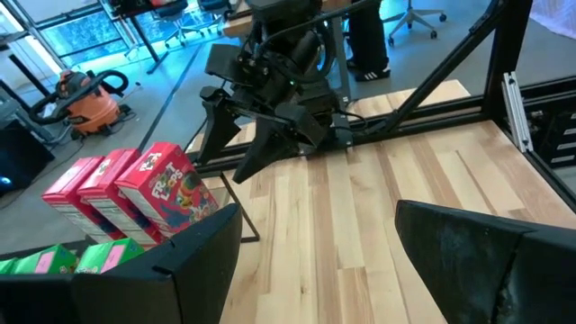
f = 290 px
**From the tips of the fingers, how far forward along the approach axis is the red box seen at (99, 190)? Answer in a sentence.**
The red box seen at (99, 190) lies ahead of the gripper tips, along the gripper axis, by 19.5 centimeters.

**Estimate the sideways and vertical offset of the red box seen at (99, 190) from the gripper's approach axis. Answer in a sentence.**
Aligning the claw with the red box seen at (99, 190) in the end effector's frame takes 22.4 centimeters to the left and 8.1 centimeters down.

